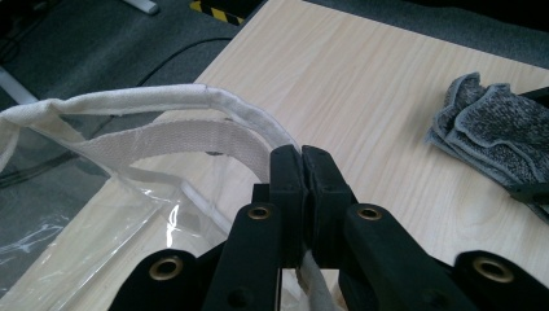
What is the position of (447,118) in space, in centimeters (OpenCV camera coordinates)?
(16.1, -3.5, 26.0)

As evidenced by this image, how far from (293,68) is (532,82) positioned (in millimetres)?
269

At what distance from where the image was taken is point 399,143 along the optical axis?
0.297 metres

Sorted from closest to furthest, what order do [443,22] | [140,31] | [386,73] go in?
[386,73] → [443,22] → [140,31]

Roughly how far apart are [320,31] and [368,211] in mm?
367

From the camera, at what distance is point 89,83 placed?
52.43 inches

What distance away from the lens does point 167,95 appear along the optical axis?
12.9 centimetres

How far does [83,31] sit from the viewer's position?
1528 millimetres

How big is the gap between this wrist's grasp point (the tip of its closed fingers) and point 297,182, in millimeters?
27

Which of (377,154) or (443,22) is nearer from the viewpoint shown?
(377,154)

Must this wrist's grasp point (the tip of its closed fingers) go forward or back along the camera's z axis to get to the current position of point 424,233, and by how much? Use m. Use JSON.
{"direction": "forward", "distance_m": 0.140}

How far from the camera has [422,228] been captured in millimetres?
255

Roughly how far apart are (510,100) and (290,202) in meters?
0.267

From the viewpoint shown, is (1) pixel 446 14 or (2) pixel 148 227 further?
(1) pixel 446 14

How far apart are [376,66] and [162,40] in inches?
52.70

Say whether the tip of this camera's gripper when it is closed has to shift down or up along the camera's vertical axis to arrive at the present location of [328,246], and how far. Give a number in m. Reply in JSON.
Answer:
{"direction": "down", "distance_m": 0.019}

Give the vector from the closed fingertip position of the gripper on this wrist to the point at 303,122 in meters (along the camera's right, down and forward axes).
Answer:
(0.024, -0.046, 0.211)

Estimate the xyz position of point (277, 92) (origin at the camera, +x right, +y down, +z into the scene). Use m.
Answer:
(0.004, -0.078, 0.349)

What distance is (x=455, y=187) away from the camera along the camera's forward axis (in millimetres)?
268

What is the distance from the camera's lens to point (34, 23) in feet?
5.337

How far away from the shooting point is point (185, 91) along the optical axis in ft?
0.423

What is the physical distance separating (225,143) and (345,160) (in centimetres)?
17.4

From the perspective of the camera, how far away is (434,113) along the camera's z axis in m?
0.307

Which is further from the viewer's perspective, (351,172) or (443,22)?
(443,22)

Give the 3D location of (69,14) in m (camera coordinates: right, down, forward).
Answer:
(-1.198, -0.822, 1.627)

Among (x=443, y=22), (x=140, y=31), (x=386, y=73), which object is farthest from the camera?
(x=140, y=31)

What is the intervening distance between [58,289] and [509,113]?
455 mm
